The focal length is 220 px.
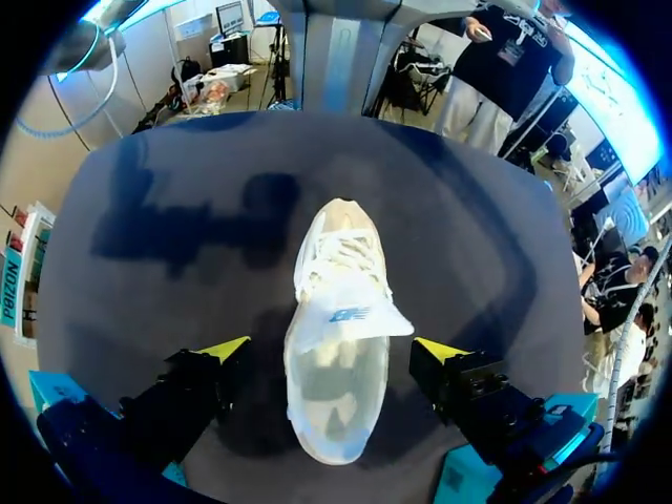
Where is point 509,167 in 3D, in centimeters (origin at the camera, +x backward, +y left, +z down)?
(-45.1, -50.7, -25.9)

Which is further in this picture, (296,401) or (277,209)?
(277,209)

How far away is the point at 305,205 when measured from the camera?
319 millimetres

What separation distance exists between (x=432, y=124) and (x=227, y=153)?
2.00m

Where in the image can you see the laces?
(336, 257)

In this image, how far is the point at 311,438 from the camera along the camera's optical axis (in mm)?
137

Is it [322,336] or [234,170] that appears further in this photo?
[234,170]

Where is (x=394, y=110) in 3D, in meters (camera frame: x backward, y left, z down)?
(-1.632, -0.542, -1.319)

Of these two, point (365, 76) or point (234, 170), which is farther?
point (365, 76)

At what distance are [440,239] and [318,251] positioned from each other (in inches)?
8.88

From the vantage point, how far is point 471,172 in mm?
402

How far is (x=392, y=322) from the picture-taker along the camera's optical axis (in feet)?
0.40

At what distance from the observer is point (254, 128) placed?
36.9 cm

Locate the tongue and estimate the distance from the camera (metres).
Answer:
(352, 315), 0.124 metres

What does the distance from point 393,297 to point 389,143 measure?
0.30 metres

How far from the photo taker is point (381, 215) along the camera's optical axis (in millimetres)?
328

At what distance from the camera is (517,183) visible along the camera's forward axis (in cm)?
43.2

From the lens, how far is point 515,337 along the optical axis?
28.3 cm

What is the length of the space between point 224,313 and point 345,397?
0.593 feet
